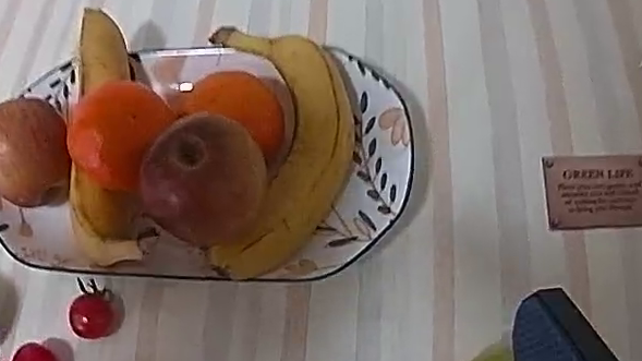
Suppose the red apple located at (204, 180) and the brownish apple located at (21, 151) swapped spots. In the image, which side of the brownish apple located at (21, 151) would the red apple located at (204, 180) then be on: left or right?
left
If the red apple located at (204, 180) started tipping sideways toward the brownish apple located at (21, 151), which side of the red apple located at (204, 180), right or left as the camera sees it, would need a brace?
left
